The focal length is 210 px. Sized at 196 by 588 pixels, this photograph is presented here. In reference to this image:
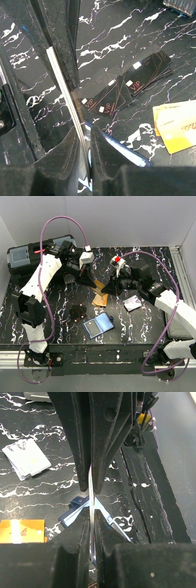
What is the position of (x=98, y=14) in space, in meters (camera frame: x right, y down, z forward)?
(0.002, -0.199, 0.494)

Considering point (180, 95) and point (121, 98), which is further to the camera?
point (121, 98)

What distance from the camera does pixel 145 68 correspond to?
40.2 cm

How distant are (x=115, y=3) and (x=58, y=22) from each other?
1.379 feet

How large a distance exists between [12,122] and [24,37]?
0.239 meters

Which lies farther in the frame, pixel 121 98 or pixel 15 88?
pixel 15 88

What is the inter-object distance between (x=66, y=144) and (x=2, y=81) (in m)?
0.505

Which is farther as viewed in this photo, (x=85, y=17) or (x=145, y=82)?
(x=85, y=17)

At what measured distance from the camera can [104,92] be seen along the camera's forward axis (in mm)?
422

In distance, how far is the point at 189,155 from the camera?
0.339 metres

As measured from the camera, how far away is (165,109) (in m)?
0.369

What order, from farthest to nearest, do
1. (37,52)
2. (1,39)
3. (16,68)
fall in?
1. (1,39)
2. (16,68)
3. (37,52)

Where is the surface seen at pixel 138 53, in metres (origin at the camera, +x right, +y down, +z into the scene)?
(0.081, -0.090, 0.425)

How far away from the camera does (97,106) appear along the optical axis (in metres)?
0.421

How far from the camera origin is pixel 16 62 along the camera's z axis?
547 millimetres

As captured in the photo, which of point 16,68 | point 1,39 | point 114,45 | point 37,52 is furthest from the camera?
point 1,39

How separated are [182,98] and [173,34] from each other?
13.1 cm

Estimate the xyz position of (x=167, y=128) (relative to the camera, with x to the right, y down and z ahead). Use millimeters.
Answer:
(116, 50, 350)

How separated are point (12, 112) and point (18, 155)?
10.7cm

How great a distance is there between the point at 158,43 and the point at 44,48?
0.345 m

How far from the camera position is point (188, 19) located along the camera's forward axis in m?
0.410

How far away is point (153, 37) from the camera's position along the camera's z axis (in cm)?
42.5

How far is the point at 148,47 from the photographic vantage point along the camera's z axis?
41.9cm
